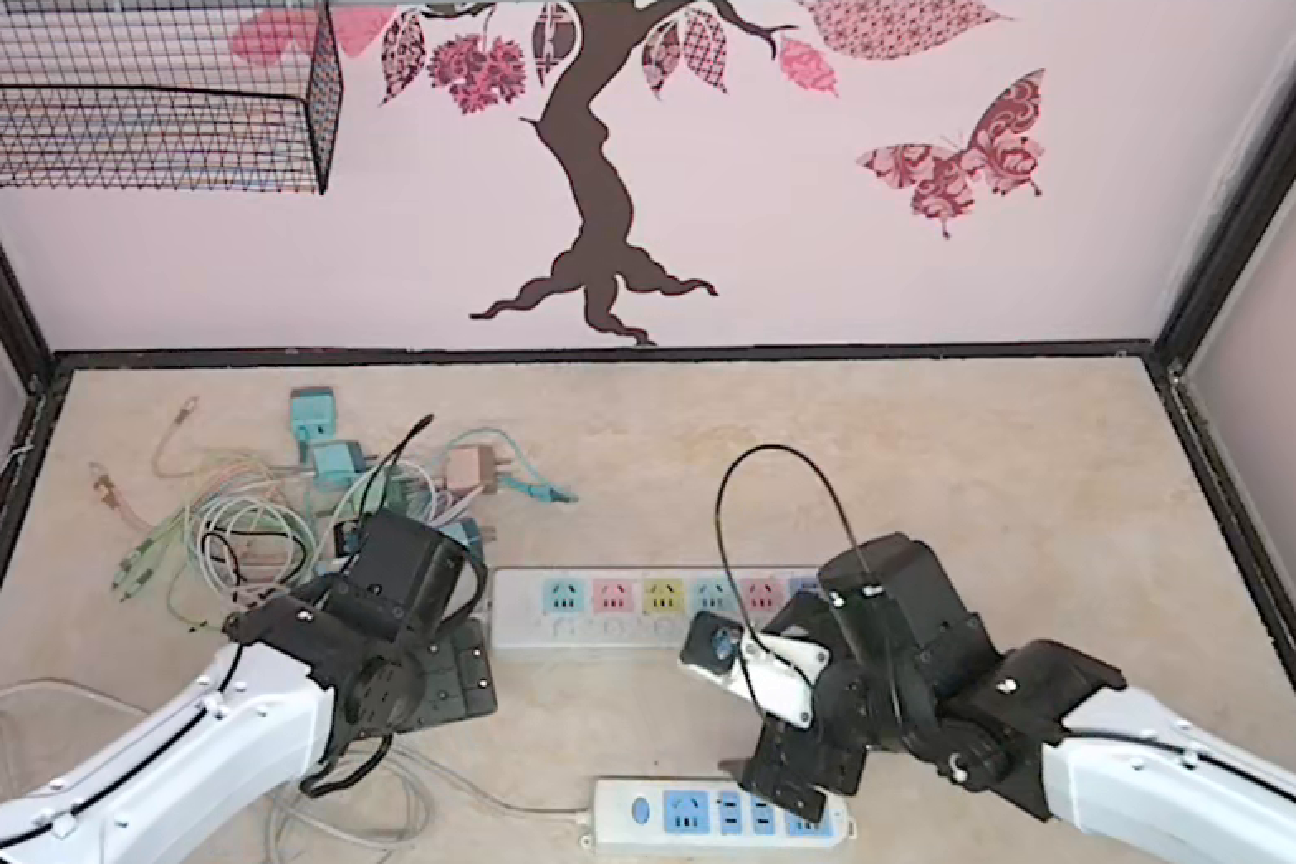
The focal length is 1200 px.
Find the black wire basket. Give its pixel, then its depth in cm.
(186, 60), 96.8 cm
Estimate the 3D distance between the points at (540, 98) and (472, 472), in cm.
34.1
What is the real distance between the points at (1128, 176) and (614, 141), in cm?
50.1
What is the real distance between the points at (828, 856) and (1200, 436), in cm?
66.0
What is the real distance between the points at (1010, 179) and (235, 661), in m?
0.903
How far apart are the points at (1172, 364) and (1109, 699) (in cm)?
81.0
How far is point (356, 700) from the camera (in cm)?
62.6
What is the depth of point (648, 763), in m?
0.951
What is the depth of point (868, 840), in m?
0.912
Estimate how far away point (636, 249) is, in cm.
120.2
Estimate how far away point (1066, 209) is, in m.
1.182
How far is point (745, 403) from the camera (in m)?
1.188
